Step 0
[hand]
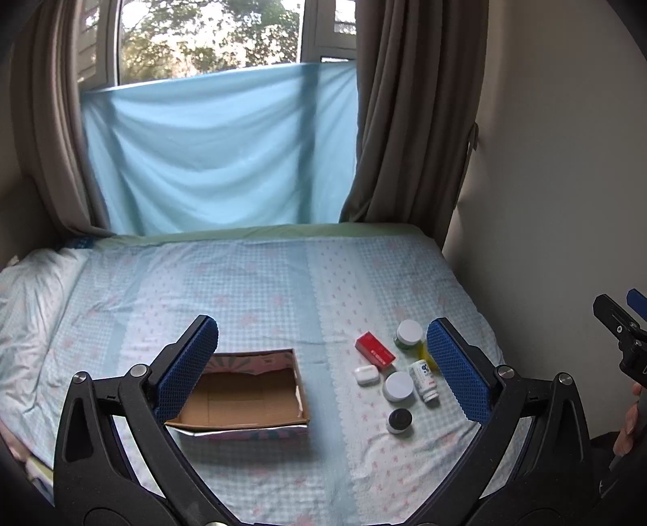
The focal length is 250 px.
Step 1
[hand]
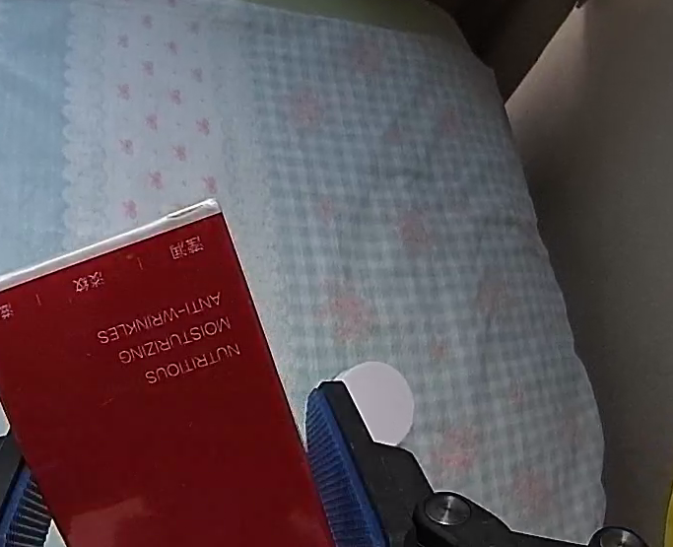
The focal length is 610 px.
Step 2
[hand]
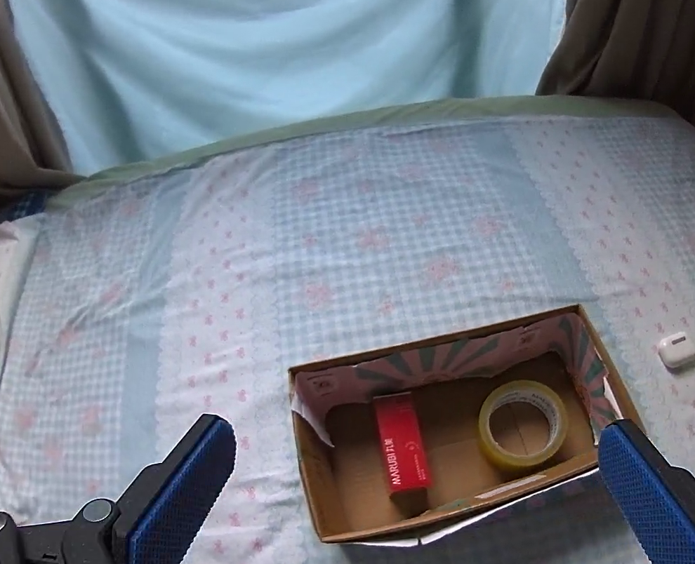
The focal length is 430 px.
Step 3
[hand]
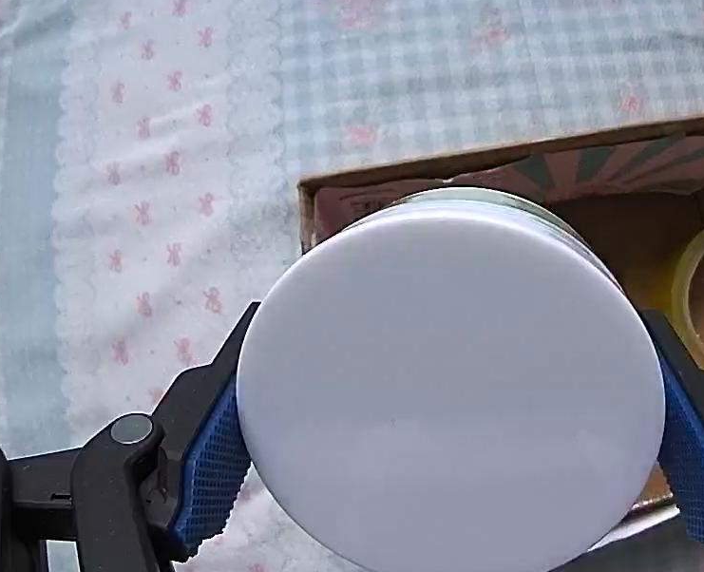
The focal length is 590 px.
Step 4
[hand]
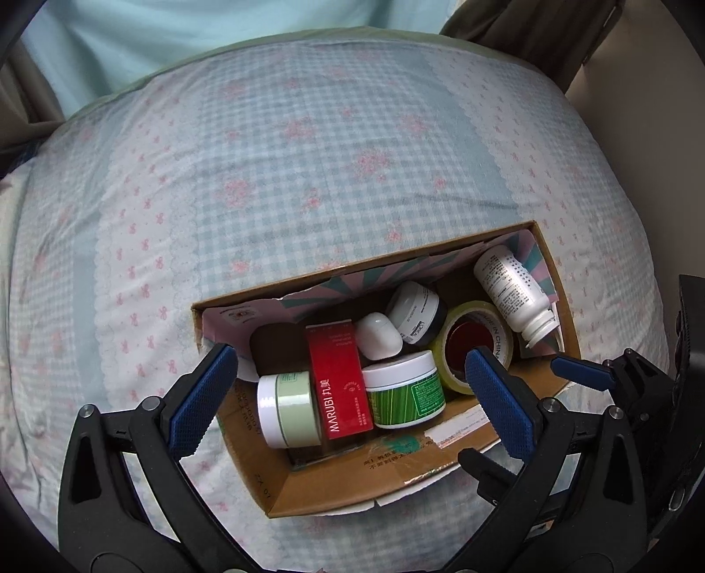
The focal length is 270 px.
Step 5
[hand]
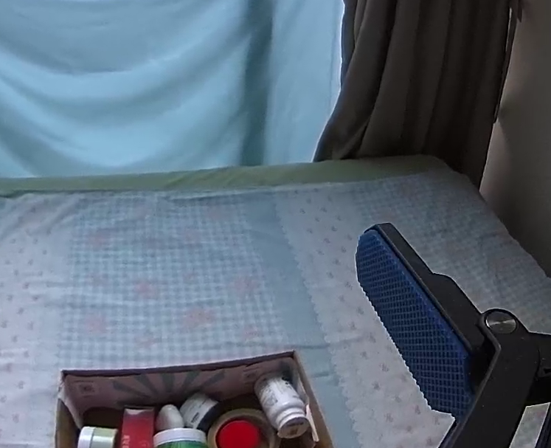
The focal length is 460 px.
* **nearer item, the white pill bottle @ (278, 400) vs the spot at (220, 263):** The white pill bottle @ (278, 400).
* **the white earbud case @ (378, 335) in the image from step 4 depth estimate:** 23 cm.
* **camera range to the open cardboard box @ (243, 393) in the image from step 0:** 49 cm.
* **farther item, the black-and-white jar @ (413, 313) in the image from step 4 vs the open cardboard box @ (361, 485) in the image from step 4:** The black-and-white jar.
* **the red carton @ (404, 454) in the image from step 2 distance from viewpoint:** 40 cm.
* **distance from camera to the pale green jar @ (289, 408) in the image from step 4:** 18 cm.
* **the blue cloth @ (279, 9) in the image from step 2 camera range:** 82 cm.
